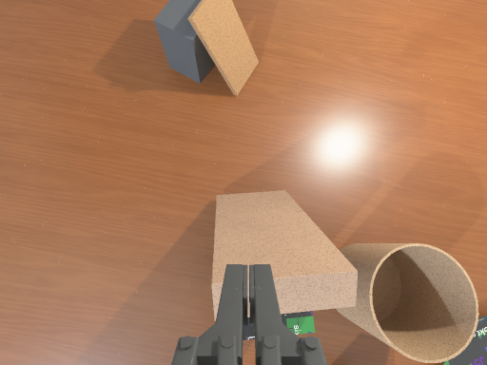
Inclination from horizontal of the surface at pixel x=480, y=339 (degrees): 0
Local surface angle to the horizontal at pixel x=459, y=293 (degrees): 90
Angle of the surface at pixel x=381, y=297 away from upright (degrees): 90
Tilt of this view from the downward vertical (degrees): 13
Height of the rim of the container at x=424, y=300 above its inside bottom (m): 0.13
